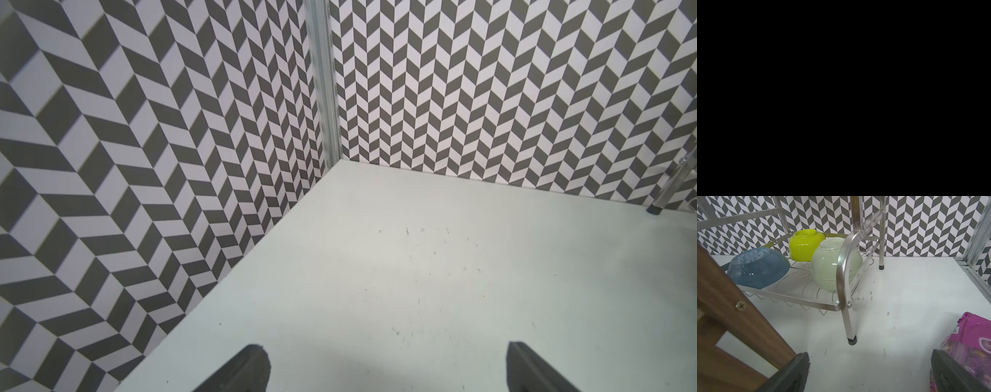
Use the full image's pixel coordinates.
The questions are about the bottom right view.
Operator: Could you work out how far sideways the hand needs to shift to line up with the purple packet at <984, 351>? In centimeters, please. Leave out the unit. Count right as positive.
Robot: 14
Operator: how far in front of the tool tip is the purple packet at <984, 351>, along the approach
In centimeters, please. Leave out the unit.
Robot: 4
